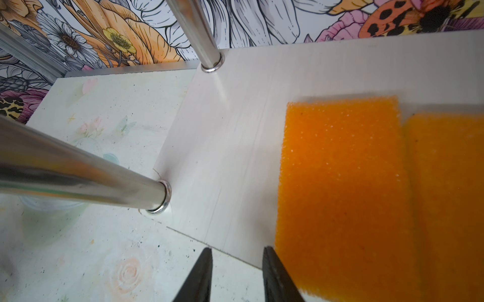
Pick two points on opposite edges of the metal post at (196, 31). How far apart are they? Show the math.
Physical span ≈ 2.4 cm
Edges: (187, 37), (208, 25)
Span in the image = sqrt((208 - 187)^2 + (37 - 25)^2) = 24 px
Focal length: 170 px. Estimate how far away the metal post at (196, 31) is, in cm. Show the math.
Depth = focal length * physical span / span in the image = 170 * 2.4 / 24 = 17.0 cm
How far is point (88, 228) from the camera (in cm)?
26.5
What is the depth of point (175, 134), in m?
0.187
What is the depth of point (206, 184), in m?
0.154
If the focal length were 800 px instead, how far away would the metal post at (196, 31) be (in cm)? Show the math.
Depth = focal length * physical span / span in the image = 800 * 2.4 / 24 = 80.0 cm
